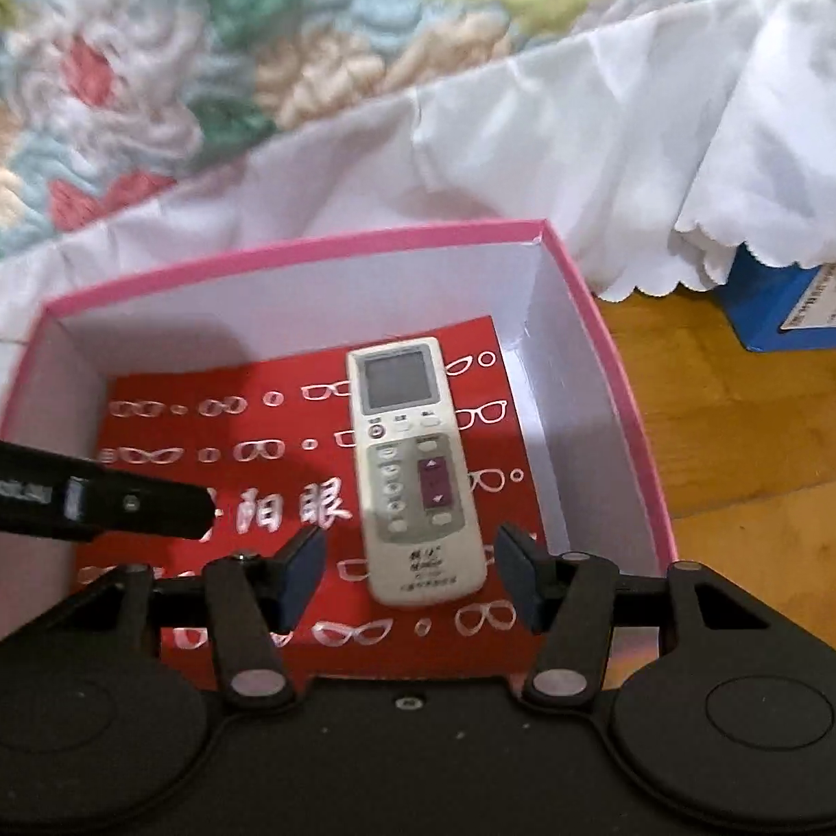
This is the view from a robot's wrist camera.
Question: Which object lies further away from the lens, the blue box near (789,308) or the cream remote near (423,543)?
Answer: blue box

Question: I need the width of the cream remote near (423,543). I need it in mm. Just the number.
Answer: 52

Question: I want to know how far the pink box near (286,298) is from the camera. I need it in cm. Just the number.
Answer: 26.9

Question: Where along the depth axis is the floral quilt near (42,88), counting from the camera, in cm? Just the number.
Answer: 17.9

